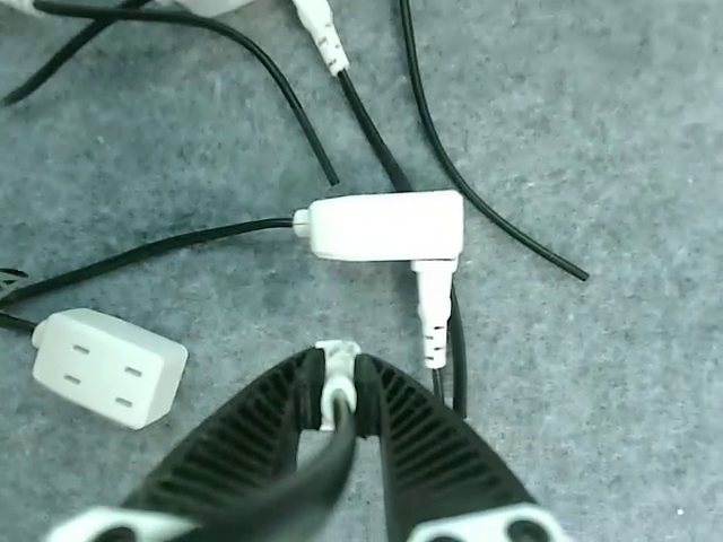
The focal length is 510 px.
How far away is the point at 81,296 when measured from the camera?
19.9cm

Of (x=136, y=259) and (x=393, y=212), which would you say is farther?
(x=136, y=259)

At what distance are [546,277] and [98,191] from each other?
0.170m

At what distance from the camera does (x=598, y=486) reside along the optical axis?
0.619 feet

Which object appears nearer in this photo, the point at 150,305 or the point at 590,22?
the point at 590,22

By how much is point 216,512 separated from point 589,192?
15.6 centimetres

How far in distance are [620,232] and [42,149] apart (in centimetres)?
21.6

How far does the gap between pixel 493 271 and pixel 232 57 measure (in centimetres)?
12.2

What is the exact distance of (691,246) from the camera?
17.8 cm

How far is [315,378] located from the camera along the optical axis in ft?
0.395

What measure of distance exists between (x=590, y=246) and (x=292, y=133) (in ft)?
0.375

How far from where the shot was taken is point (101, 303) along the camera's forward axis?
199mm

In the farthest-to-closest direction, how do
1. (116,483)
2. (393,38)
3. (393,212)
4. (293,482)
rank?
(116,483) > (393,38) > (393,212) > (293,482)

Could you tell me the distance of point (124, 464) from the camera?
0.204 m

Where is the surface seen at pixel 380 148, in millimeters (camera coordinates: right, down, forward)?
(2, -44, 180)

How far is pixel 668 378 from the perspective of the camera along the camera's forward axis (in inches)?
7.19

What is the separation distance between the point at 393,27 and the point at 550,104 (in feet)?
0.201

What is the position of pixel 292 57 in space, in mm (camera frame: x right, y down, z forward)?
(-30, -77, 184)

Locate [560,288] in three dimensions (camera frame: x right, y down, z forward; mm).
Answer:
(67, 6, 183)

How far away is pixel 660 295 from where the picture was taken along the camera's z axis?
0.180 metres

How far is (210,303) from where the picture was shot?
19.4 centimetres

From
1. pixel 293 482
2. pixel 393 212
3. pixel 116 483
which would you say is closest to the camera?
pixel 293 482

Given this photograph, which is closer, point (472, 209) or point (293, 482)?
point (293, 482)
